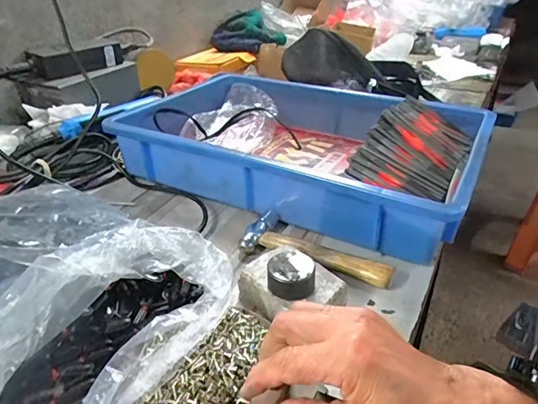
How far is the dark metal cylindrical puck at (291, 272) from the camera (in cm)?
34.6
